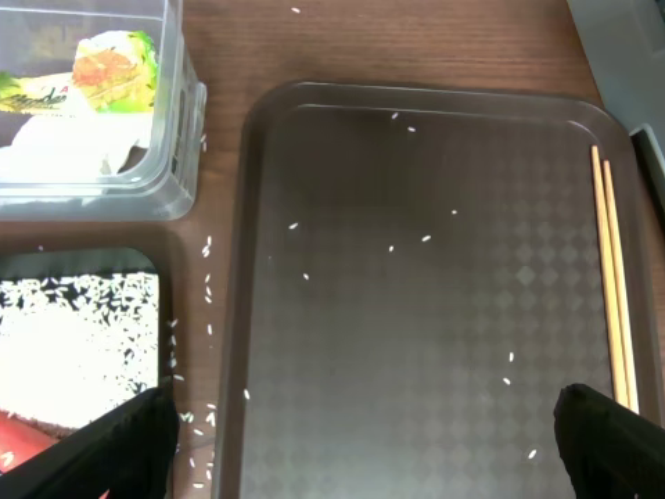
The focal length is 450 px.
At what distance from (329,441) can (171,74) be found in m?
0.243

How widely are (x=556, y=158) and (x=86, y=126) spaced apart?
345mm

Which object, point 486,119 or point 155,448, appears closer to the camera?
point 155,448

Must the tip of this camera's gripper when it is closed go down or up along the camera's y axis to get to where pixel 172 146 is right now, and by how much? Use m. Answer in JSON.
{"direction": "up", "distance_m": 0.095}

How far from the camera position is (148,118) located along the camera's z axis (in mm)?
314

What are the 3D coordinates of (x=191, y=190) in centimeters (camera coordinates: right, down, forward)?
(-9.8, -4.1, 32.4)

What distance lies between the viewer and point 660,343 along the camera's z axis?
0.314m

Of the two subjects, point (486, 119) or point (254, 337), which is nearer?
point (254, 337)

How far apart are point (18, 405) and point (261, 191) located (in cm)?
20.6

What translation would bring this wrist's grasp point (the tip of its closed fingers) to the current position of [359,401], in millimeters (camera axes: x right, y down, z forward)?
(12, 69, 208)

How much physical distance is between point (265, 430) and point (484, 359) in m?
0.156

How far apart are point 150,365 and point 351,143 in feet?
0.691

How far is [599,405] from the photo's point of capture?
77 millimetres

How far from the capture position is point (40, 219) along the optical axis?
12.98 inches

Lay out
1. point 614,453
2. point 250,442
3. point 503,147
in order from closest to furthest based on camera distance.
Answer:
point 614,453 → point 250,442 → point 503,147

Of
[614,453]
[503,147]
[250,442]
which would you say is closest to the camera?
[614,453]

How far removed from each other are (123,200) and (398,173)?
188 millimetres

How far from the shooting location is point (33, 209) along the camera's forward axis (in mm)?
319

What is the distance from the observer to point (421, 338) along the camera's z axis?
1.024ft

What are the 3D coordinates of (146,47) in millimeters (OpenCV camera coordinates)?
(-112, -122, 279)

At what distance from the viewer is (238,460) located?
29.5 centimetres

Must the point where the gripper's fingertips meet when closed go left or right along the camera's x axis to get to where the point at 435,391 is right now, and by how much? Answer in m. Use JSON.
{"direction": "right", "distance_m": 0.065}

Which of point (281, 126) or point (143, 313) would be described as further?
point (281, 126)

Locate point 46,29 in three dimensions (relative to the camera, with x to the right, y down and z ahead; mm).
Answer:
(-186, -143, 307)

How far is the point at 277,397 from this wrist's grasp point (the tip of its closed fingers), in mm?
222

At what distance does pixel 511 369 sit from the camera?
0.308 meters

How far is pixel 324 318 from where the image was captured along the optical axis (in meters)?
0.315
